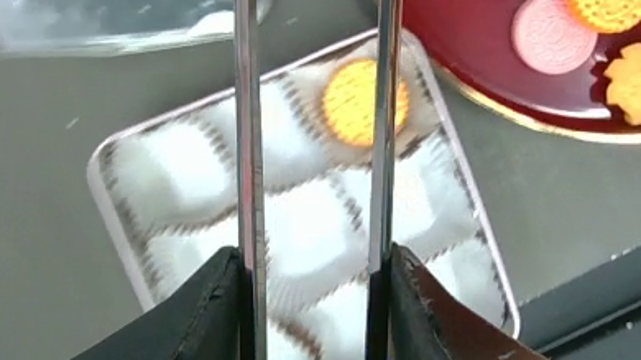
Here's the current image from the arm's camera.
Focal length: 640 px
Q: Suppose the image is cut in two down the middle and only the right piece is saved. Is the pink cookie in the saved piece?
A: yes
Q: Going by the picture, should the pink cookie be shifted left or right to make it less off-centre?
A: left
